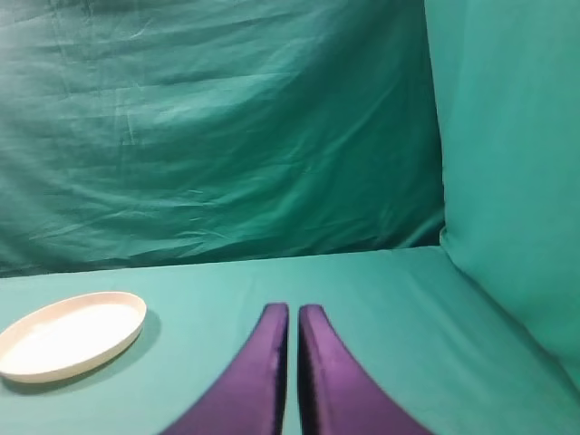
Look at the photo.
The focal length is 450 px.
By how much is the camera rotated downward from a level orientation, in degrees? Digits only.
20
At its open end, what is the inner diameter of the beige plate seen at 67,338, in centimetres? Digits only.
17.7
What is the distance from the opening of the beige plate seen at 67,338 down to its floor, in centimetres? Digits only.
1.8
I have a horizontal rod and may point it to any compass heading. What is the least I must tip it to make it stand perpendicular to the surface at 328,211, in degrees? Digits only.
3
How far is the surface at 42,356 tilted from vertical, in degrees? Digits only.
89
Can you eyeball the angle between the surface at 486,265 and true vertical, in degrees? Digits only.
0
